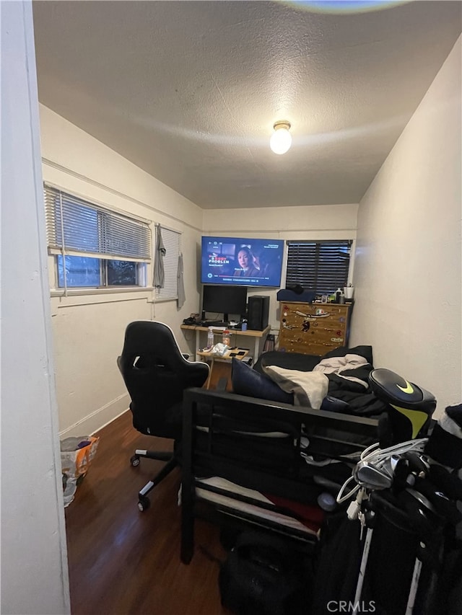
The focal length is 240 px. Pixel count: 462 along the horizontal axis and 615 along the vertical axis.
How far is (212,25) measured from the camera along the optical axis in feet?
3.47

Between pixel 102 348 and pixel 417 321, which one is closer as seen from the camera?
pixel 417 321

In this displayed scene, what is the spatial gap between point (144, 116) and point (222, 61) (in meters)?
0.73

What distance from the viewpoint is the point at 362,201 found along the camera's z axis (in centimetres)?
328

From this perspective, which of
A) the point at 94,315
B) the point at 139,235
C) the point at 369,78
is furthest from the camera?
the point at 139,235

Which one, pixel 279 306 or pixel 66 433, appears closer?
pixel 66 433

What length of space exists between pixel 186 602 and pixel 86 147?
2895 mm

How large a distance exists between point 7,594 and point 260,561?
0.91m

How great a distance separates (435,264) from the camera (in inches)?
45.6

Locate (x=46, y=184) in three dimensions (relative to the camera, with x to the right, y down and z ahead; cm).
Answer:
(-126, -84, 167)

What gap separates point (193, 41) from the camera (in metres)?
1.14

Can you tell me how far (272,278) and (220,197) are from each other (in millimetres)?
1406

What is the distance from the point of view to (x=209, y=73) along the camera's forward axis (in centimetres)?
132

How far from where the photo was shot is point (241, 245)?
12.5ft

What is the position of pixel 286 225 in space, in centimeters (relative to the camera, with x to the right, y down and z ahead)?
(87, -129, 383)

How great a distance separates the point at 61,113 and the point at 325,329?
3.39m

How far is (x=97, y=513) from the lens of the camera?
1.46m

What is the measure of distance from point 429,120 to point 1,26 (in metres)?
1.80

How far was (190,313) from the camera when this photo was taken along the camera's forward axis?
3963mm

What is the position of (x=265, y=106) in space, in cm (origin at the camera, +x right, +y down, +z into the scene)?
(22, -128, 156)

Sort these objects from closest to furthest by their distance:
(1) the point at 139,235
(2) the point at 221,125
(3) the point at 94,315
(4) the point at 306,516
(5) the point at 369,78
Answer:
(4) the point at 306,516 → (5) the point at 369,78 → (2) the point at 221,125 → (3) the point at 94,315 → (1) the point at 139,235

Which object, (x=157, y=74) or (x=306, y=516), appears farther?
(x=157, y=74)

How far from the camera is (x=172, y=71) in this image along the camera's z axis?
1307 millimetres
